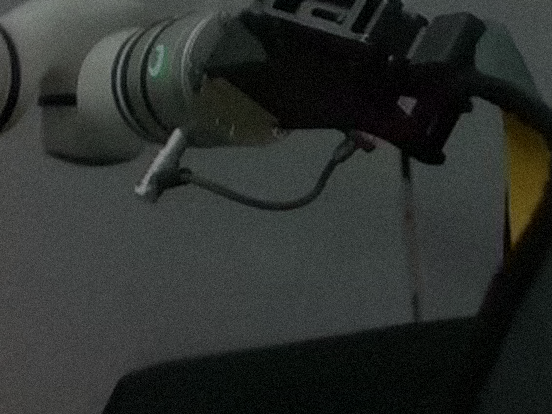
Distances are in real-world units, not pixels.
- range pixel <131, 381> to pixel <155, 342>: 41 mm
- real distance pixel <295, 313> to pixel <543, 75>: 236 mm
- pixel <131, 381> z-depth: 797 mm
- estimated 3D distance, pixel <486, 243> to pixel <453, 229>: 25 mm
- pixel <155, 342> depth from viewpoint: 831 mm
